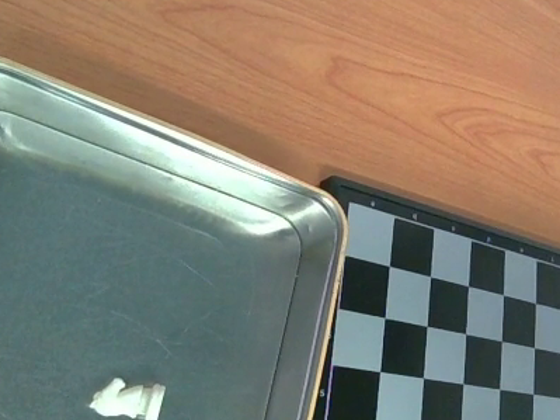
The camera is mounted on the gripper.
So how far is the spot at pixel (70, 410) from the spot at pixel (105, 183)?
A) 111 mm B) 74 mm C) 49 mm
A
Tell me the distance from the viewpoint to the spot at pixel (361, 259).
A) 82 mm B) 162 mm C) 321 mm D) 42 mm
C
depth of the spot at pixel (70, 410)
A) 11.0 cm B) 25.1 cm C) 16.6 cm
B
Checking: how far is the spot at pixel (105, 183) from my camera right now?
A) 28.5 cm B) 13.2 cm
A
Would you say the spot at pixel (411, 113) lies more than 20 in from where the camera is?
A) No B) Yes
A
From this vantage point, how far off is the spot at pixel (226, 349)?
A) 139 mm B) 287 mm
B
